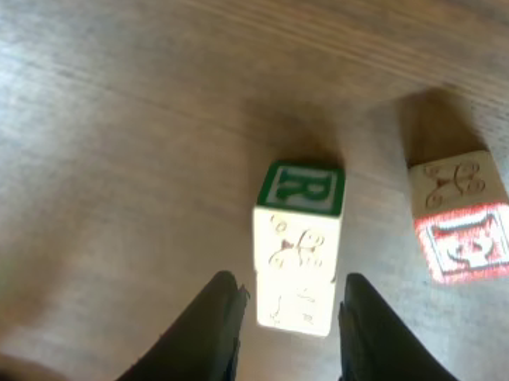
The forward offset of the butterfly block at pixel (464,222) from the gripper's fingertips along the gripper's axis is 4.6 centimeters.
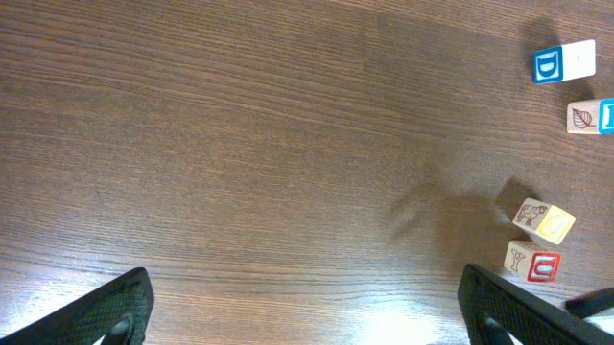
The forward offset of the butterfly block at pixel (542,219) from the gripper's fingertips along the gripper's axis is 17.0 centimeters.
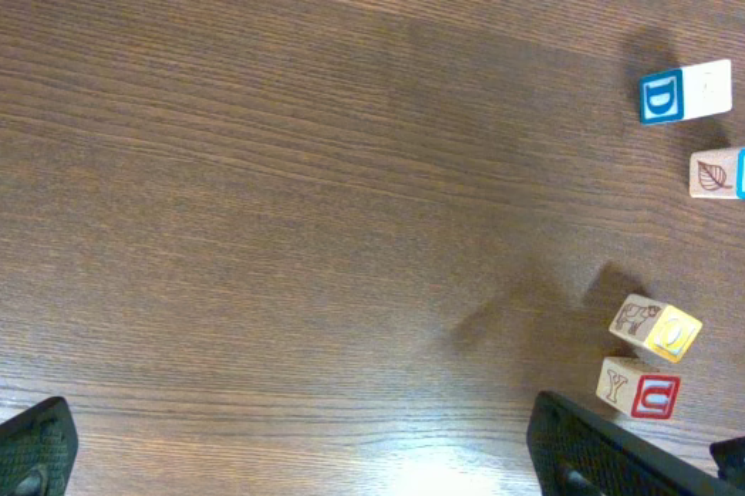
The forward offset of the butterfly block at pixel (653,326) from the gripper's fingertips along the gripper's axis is 17.0 centimeters.
